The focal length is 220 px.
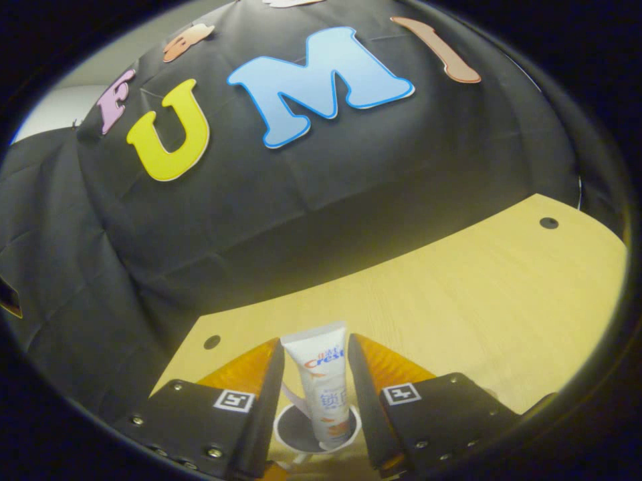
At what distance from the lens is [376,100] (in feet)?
1.162

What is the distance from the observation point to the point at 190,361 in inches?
13.54

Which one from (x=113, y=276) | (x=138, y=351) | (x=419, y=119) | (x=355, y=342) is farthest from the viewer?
(x=113, y=276)

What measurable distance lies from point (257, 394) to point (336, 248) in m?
0.435

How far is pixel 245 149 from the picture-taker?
460 mm

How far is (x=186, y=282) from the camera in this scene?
60.7 cm

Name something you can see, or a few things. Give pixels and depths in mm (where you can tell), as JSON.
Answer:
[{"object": "cup", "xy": [295, 431]}, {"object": "toothpaste tube", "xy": [323, 385], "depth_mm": 107}]

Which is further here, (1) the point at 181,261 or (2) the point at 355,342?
(1) the point at 181,261

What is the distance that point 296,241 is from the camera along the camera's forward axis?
0.505 meters

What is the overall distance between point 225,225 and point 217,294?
26.0 centimetres

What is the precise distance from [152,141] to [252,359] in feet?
2.383

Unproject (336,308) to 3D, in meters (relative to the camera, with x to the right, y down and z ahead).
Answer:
(0.028, 0.129, 0.354)

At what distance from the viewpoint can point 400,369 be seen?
87 millimetres

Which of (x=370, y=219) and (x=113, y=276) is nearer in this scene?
(x=370, y=219)

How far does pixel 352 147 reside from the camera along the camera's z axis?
1.355ft

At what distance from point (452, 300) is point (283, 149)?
454 mm

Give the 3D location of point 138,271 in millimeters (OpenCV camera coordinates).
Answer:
(-685, 113, 613)

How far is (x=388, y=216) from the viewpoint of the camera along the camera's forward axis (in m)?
0.453
